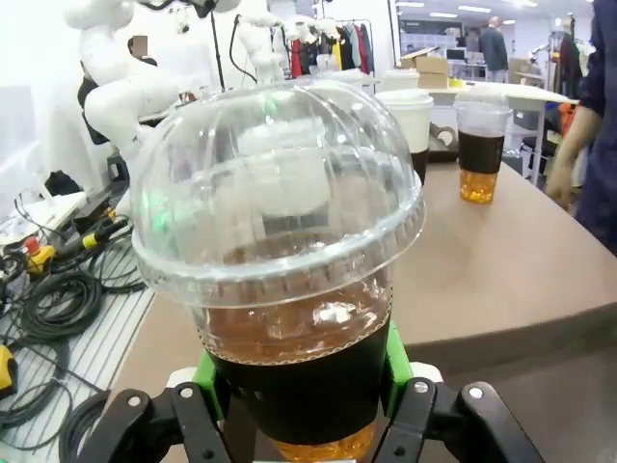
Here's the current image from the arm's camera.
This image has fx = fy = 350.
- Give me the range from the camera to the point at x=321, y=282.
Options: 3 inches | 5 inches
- 3 inches
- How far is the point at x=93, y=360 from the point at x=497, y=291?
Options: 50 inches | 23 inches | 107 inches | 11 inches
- 23 inches
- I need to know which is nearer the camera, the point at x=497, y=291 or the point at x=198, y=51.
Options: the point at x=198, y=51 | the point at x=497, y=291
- the point at x=497, y=291
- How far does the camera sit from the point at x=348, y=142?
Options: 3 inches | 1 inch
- 3 inches
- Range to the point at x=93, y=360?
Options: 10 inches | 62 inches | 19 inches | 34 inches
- 19 inches
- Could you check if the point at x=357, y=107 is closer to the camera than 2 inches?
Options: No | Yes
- No
